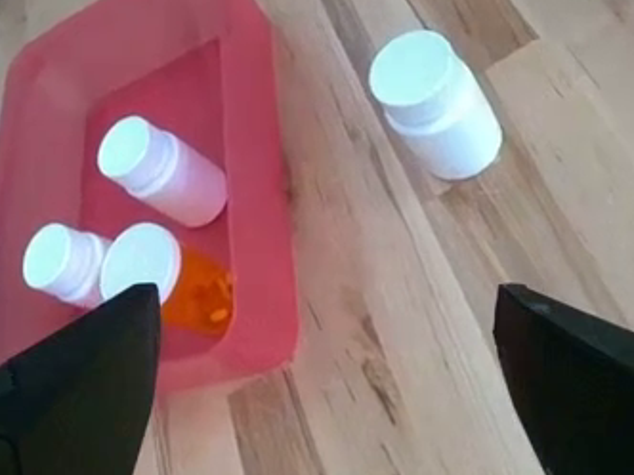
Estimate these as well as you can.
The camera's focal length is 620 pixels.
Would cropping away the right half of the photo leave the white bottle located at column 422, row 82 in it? no
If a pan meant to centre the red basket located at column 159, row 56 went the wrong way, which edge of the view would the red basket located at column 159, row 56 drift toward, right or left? left
